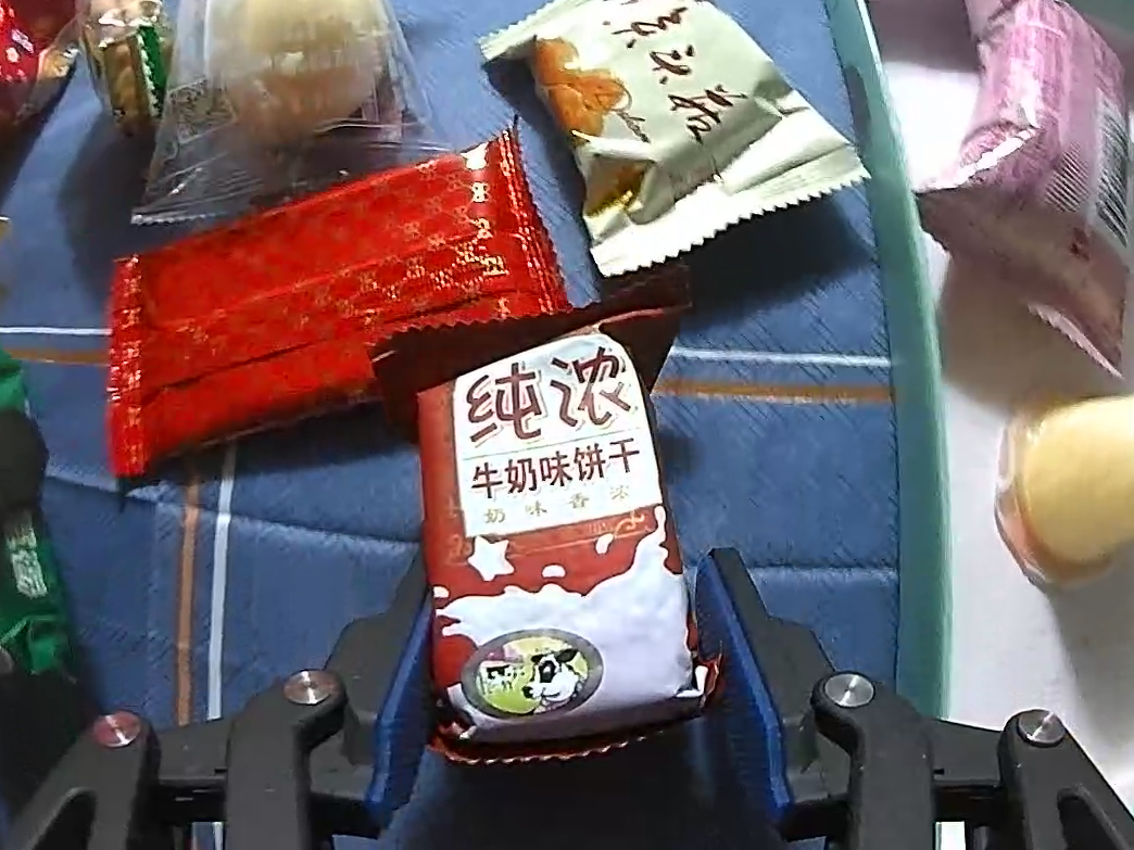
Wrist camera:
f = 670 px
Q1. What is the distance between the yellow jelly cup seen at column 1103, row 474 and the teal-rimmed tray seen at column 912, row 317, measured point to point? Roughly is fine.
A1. roughly 5cm

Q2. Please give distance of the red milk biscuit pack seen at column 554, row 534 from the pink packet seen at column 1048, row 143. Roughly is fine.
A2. Best guess: 13cm.

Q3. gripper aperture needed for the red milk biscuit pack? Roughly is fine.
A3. Looks like 4cm.

